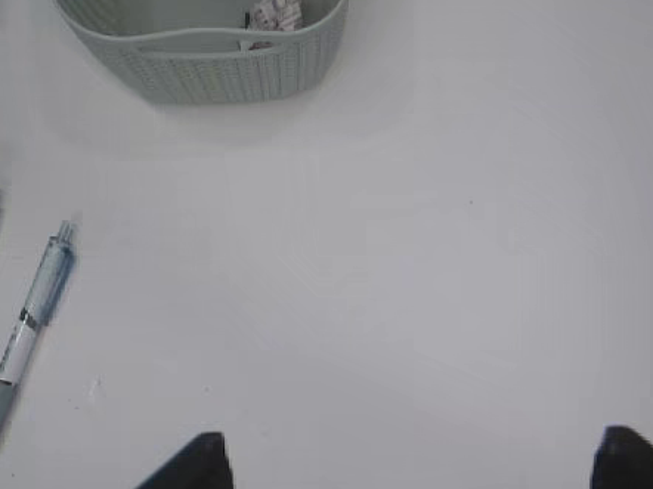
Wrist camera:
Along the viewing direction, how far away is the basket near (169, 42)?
approx. 35.7 centimetres
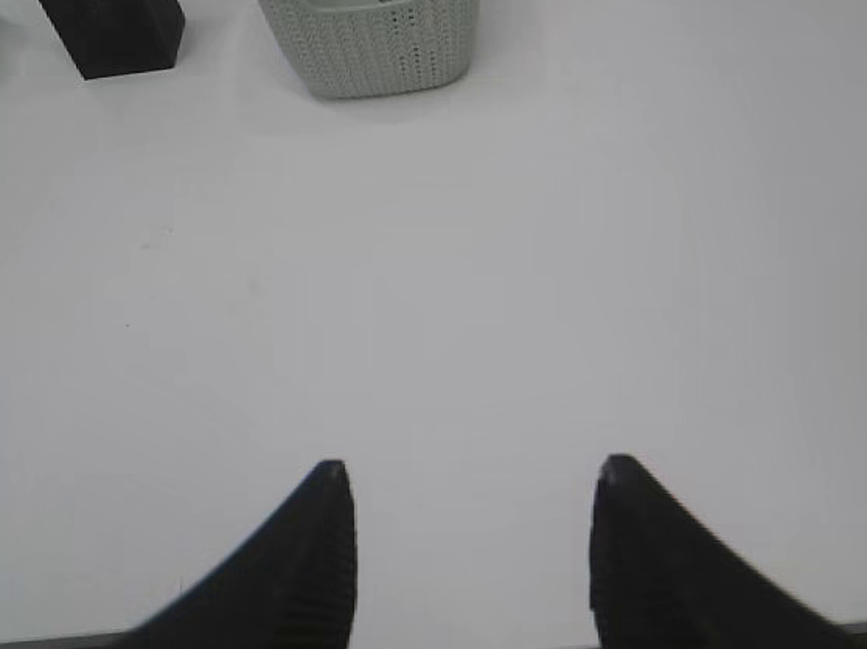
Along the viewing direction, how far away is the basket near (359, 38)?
approx. 50.0 centimetres
